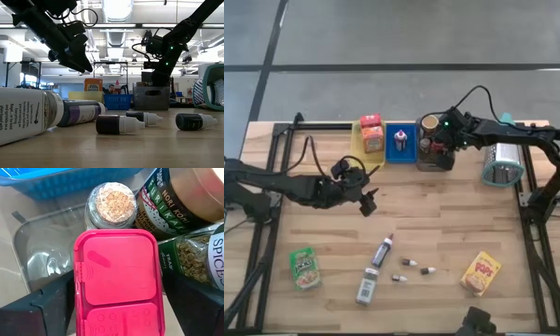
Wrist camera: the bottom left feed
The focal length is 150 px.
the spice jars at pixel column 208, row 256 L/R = Right.
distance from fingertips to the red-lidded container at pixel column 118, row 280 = 3.2 cm.
